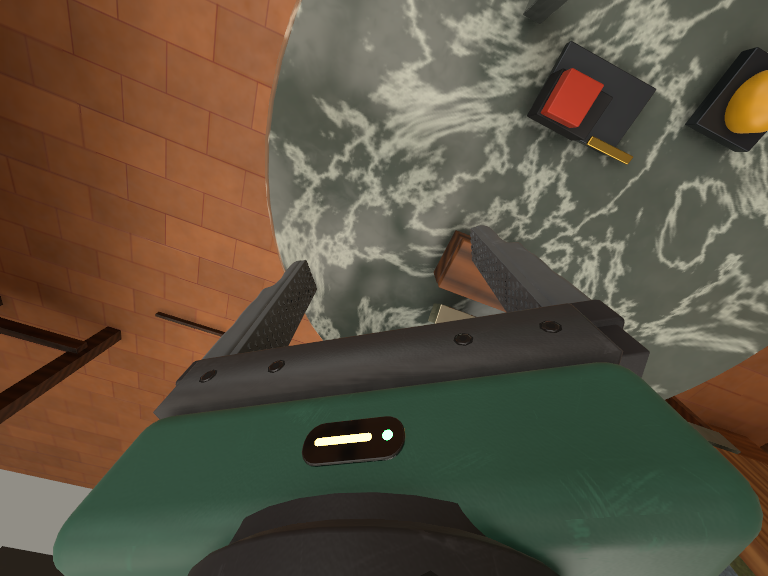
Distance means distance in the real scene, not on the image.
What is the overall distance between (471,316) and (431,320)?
8.2cm

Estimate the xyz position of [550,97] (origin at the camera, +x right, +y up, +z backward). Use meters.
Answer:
(0.241, 0.275, -0.391)

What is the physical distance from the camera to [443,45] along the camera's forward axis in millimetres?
411

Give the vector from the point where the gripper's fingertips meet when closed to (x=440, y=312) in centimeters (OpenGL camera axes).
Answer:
(11.2, -6.9, -36.5)

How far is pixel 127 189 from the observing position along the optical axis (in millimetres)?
1329

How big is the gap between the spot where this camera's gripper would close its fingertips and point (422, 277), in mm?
414

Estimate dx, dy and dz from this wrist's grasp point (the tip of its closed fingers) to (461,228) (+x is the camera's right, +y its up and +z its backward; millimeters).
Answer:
(151, 100, -354)

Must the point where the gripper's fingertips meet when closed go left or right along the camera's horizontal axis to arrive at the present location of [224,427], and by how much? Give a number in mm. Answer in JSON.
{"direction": "left", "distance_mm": 38}

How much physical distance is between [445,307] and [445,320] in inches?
1.04

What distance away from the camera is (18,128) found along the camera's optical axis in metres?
1.22

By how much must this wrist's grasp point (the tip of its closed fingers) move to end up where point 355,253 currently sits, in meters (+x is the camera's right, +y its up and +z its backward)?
(-0.064, 0.054, -0.386)

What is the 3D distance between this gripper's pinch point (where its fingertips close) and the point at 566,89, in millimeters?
403

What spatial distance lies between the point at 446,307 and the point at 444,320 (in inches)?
1.06

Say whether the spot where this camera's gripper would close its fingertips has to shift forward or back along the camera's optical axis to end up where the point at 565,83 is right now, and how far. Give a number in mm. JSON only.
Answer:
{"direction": "forward", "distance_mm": 185}

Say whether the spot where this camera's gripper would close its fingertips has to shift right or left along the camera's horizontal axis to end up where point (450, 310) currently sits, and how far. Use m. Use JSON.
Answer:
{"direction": "right", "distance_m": 0.133}

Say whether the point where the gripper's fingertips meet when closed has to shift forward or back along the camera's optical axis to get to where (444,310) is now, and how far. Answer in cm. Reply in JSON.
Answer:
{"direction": "forward", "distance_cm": 36.7}

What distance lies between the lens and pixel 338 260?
0.58 metres

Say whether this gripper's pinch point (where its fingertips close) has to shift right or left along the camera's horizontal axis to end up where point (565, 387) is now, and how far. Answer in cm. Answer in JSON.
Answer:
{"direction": "right", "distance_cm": 3.0}

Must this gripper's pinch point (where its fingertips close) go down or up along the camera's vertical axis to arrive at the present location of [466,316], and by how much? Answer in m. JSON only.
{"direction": "down", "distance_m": 0.078}

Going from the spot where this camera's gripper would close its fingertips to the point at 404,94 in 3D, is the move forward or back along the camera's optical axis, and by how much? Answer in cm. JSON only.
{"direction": "forward", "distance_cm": 25.6}
